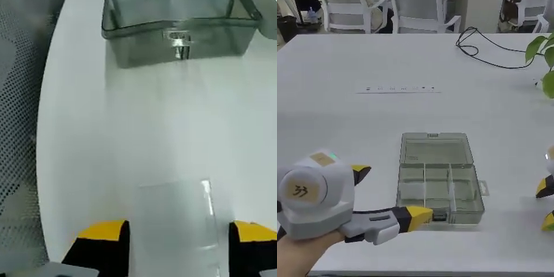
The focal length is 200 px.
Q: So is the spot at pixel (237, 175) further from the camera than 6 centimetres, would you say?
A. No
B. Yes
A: B
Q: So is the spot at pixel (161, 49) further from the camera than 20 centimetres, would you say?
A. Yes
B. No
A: B
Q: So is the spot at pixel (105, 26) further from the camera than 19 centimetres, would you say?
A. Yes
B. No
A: B
